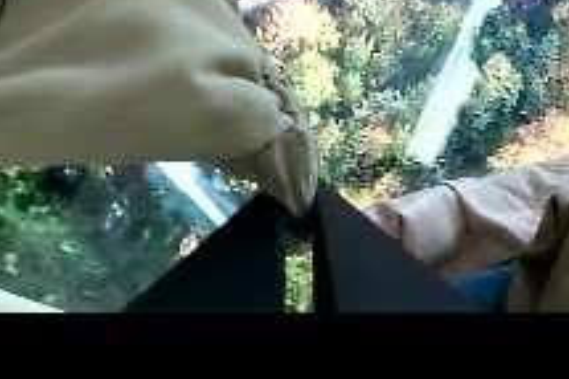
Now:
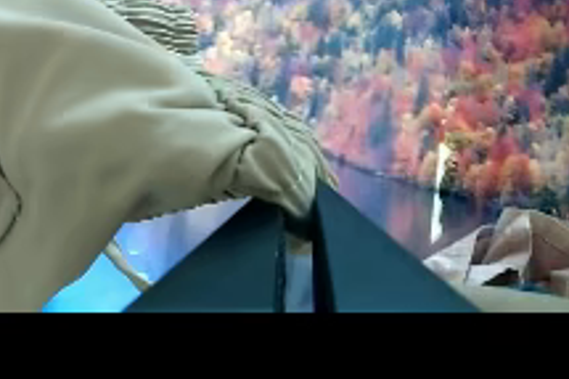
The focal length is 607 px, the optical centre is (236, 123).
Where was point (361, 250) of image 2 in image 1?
on the gripper
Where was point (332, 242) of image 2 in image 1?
on the gripper
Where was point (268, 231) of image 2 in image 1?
on the gripper
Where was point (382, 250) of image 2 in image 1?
on the gripper
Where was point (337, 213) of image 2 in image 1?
on the gripper
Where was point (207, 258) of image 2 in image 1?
on the gripper
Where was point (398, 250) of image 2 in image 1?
on the gripper
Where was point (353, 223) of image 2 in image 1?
on the gripper
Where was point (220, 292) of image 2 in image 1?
on the gripper
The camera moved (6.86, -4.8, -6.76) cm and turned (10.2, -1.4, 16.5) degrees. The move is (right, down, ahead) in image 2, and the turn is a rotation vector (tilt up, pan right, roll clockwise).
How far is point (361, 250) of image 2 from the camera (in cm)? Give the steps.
Match in image 1: it moves with the camera, so can't triangulate
Estimated depth ~ 12.0 cm
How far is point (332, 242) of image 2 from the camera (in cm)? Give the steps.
Match in image 1: it moves with the camera, so can't triangulate
Estimated depth ~ 12.6 cm
